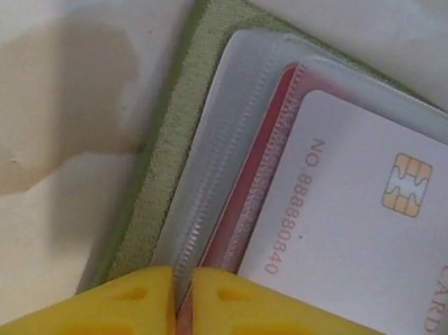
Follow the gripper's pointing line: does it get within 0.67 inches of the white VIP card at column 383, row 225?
No

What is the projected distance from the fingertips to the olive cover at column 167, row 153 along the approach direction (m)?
Roughly 0.013 metres.

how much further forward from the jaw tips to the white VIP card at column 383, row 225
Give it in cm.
About 1.2 centimetres along the axis.

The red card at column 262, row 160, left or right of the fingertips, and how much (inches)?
From here, 0.6 inches to the right.

